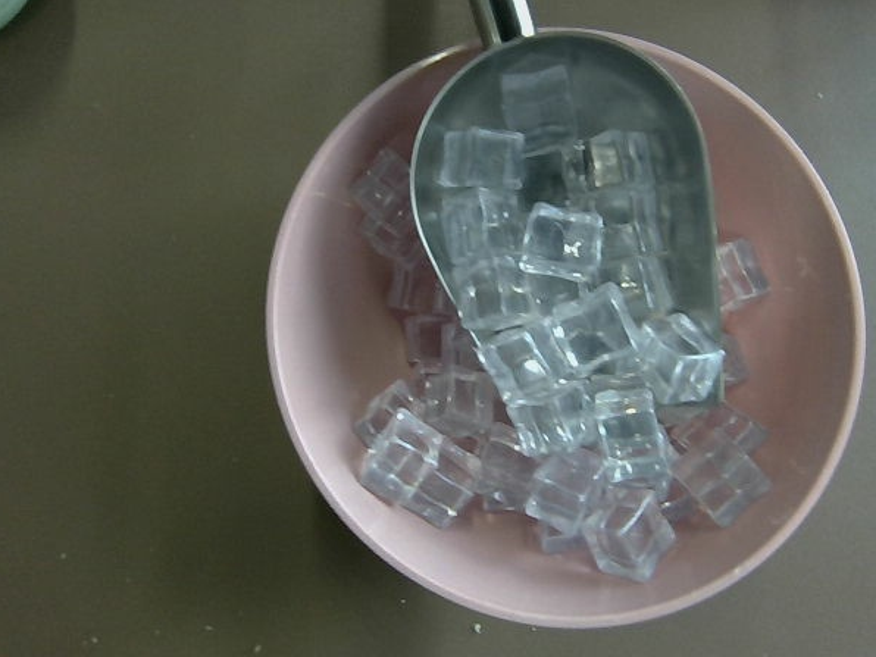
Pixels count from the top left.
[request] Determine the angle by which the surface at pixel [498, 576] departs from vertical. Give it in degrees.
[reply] 11 degrees.
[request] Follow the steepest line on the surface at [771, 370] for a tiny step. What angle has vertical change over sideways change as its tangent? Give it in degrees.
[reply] 75 degrees.
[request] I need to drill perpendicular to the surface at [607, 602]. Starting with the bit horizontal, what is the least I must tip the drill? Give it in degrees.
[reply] 9 degrees.
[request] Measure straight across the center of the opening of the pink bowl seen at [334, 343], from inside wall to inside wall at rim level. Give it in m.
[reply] 0.19 m.
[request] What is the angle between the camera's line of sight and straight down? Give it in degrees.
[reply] 6 degrees.
